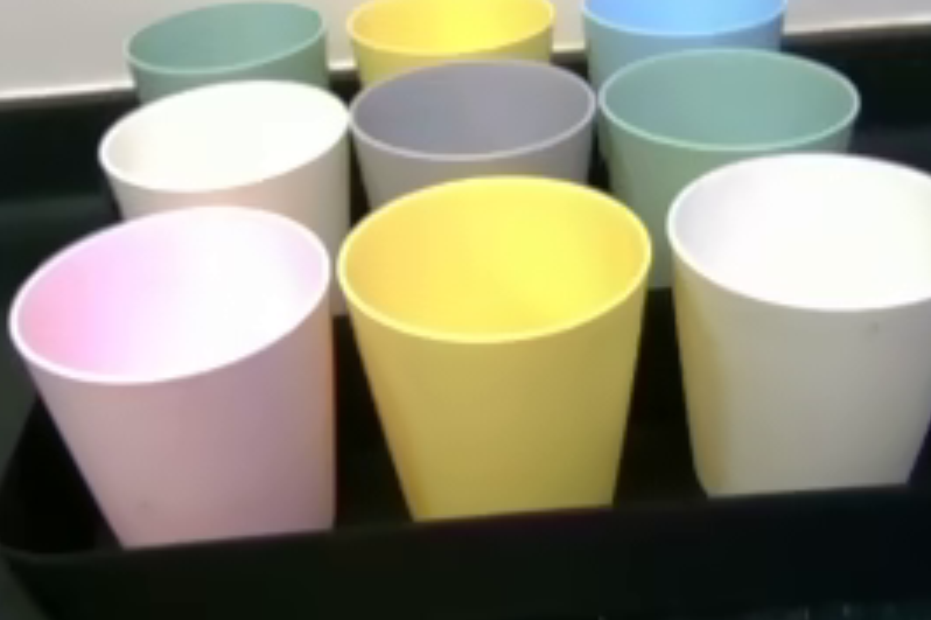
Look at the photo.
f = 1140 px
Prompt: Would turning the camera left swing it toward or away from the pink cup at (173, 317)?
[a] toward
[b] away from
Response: [a]

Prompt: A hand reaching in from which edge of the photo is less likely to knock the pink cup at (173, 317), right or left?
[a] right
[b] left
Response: [a]

